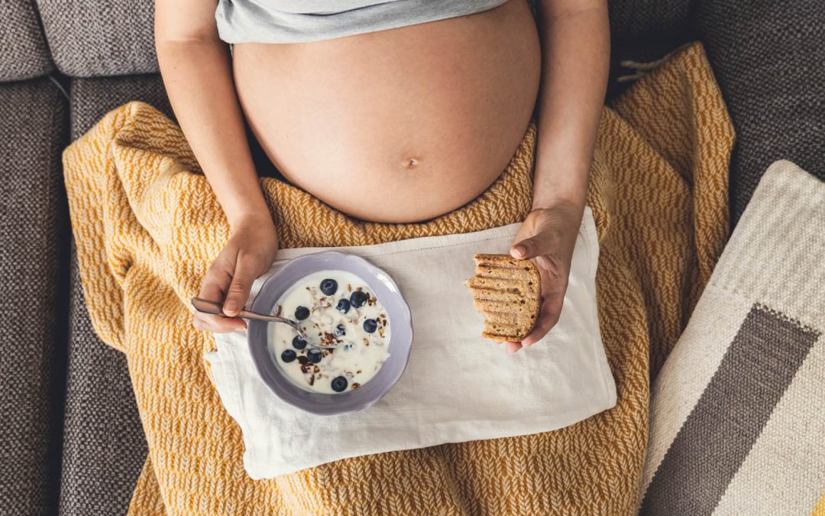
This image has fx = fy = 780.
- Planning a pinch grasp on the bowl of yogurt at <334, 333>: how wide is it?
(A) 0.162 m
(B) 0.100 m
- (A)
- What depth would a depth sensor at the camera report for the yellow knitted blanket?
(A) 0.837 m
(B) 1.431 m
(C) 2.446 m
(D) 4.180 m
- (A)
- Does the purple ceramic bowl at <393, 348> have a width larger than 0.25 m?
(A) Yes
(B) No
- (B)
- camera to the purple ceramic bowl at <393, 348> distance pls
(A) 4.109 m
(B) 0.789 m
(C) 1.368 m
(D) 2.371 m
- (B)
